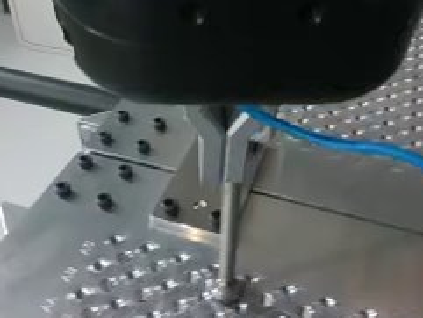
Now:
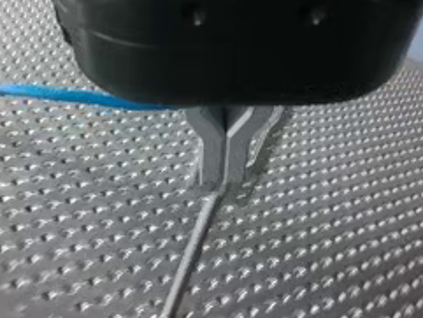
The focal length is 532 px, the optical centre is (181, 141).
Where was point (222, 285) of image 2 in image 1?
out of view
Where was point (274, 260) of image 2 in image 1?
out of view
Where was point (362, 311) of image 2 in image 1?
out of view
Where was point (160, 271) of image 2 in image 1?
out of view
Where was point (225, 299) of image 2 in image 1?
out of view
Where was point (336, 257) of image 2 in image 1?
out of view
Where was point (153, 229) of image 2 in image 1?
out of view
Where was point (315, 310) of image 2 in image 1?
out of view
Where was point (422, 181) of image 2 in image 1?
out of view
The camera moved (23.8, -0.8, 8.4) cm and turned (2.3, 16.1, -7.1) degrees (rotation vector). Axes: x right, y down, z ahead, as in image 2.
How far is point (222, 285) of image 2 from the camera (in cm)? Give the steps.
Match in image 1: out of view, so can't triangulate
Estimated depth: about 35.4 cm
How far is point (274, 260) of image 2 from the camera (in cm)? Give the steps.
Match in image 1: out of view, so can't triangulate
Estimated depth: about 38.8 cm
